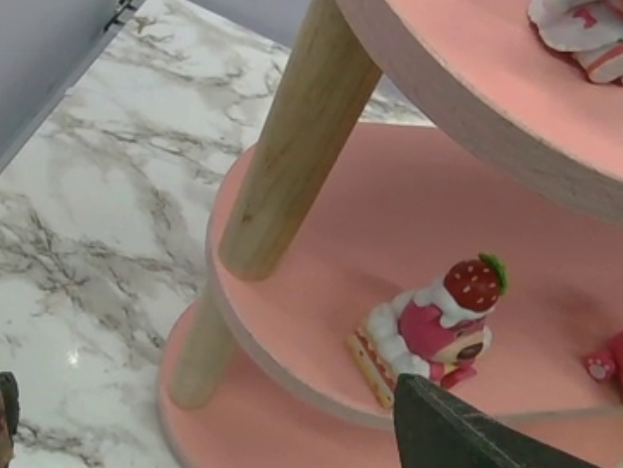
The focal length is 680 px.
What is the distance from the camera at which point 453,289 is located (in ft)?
0.852

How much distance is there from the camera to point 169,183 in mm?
578

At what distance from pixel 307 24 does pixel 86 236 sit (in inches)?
14.12

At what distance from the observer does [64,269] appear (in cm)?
49.9

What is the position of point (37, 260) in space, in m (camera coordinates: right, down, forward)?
(-0.209, 0.020, 0.495)

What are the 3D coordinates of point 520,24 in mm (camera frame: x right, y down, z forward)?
(52, -52, 183)

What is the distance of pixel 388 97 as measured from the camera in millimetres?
740

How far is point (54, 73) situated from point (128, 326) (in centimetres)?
29.1

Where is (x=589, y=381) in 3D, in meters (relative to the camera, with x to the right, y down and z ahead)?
(0.135, 0.073, 0.340)

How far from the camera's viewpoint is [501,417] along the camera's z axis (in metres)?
0.312

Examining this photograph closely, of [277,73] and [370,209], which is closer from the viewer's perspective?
[370,209]

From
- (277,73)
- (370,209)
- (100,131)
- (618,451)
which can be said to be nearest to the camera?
(370,209)

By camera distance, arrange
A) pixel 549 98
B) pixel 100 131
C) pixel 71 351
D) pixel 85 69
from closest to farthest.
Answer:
pixel 549 98 → pixel 71 351 → pixel 100 131 → pixel 85 69

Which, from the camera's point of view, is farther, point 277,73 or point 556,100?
point 277,73

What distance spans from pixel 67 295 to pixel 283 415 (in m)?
0.184

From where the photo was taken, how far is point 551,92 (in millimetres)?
173

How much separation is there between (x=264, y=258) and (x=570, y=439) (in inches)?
13.54

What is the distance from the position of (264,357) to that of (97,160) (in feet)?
1.115

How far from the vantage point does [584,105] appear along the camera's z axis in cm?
17.4

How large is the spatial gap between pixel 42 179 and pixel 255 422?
0.881 ft

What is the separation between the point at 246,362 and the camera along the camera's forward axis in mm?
469

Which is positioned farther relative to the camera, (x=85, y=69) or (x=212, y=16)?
(x=212, y=16)

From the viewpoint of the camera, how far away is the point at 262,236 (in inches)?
11.12
